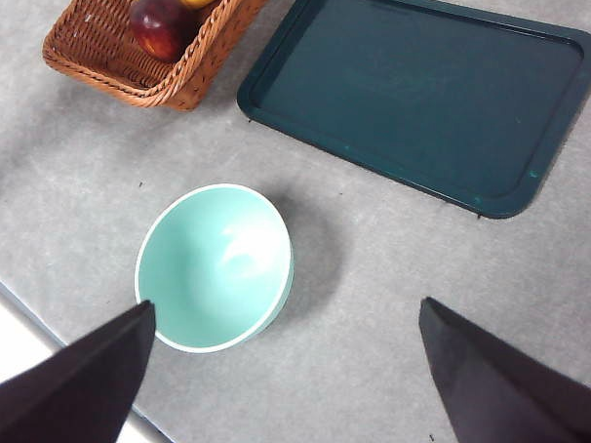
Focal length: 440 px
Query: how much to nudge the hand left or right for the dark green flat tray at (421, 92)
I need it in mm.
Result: 109 mm right.
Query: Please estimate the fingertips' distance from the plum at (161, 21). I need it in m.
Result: 0.371 m.
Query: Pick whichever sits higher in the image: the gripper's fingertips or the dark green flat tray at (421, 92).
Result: The dark green flat tray at (421, 92).
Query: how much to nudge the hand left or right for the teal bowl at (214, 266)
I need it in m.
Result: 0.062 m left.
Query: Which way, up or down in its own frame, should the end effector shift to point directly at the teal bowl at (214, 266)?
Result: Down.
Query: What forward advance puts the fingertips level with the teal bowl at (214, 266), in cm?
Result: 21.8 cm.
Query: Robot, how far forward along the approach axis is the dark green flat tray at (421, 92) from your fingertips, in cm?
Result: 26.6 cm.
